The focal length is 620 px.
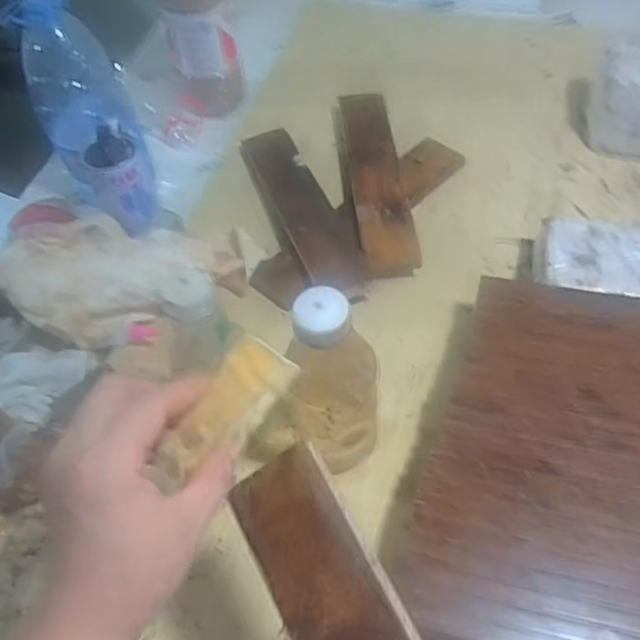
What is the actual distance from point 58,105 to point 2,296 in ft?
0.76

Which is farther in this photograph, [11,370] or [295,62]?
[295,62]

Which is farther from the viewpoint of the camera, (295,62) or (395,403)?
(295,62)

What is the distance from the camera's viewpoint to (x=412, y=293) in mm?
685

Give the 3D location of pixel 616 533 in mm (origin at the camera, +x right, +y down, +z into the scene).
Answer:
(226, 164, 457)

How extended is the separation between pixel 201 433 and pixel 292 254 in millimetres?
410

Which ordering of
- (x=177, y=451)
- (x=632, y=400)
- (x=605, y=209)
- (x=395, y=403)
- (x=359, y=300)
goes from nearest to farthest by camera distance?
(x=177, y=451), (x=632, y=400), (x=395, y=403), (x=359, y=300), (x=605, y=209)

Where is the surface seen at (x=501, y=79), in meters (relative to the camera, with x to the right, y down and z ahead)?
(0.258, -0.338, 0.913)

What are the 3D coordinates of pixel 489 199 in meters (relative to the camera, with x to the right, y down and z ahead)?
(0.207, -0.144, 0.768)

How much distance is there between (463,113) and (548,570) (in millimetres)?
630

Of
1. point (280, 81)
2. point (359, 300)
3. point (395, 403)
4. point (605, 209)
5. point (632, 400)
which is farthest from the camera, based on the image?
point (280, 81)

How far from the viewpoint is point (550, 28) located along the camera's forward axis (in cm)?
100.3

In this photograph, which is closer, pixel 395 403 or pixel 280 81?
pixel 395 403

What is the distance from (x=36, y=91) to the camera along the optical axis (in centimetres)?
71.4

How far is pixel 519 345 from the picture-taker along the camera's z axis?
562 millimetres

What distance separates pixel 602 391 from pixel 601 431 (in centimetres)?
4.1

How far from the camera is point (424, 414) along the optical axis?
0.60 meters

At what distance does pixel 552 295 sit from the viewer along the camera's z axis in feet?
1.93

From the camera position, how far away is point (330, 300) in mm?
413

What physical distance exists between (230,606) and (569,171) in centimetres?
65.2

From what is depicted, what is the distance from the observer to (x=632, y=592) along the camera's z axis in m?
0.43

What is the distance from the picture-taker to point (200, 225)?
75.8cm

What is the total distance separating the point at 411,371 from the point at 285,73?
532 mm
